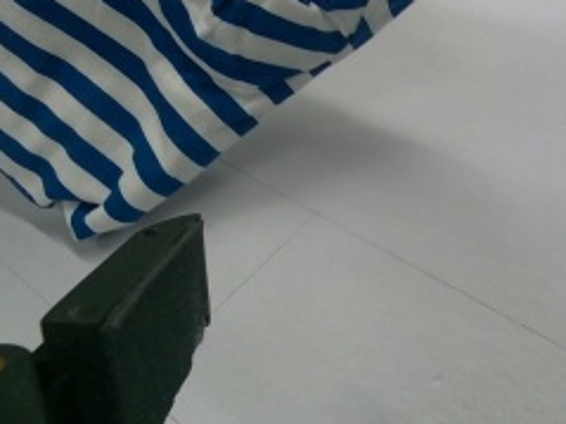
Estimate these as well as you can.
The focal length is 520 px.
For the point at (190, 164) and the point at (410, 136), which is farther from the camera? The point at (410, 136) lies farther out.
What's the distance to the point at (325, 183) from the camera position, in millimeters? Its depth is about 227 millimeters.
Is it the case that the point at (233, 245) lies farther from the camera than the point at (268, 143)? no
